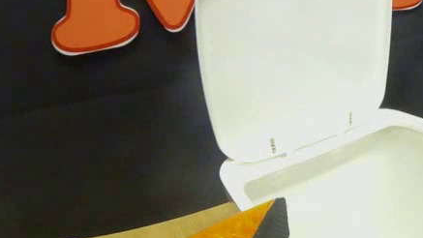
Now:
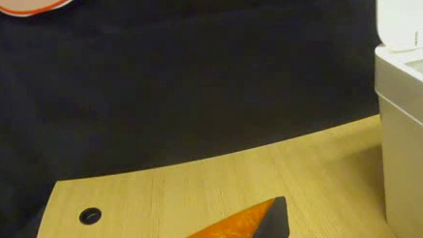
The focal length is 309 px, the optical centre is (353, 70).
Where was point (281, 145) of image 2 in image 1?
[177, 227]
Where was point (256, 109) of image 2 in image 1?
[140, 196]
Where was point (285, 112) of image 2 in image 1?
[171, 197]
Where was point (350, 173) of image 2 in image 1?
out of view
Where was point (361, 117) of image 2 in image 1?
hidden
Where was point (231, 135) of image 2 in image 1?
[124, 221]
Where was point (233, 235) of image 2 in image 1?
on the gripper
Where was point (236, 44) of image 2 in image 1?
[102, 134]
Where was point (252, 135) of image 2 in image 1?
[144, 220]
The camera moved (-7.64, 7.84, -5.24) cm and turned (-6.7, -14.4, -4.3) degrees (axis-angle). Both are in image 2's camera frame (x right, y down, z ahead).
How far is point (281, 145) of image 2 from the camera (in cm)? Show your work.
In image 1: (177, 227)
Lens distortion: too large to triangulate
Depth ≈ 57.6 cm
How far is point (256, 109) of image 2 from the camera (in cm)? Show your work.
In image 1: (140, 196)
Lens distortion: too large to triangulate
Depth ≈ 51.3 cm
